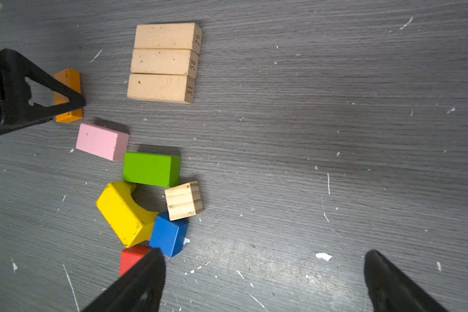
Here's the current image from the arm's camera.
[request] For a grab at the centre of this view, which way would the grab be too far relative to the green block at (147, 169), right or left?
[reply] right
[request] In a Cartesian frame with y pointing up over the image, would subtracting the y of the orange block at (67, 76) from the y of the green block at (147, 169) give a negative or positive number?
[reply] negative
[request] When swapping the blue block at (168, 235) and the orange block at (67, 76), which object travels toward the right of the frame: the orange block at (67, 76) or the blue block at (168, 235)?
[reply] the orange block
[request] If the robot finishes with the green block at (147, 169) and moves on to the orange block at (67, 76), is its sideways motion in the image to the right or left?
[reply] left
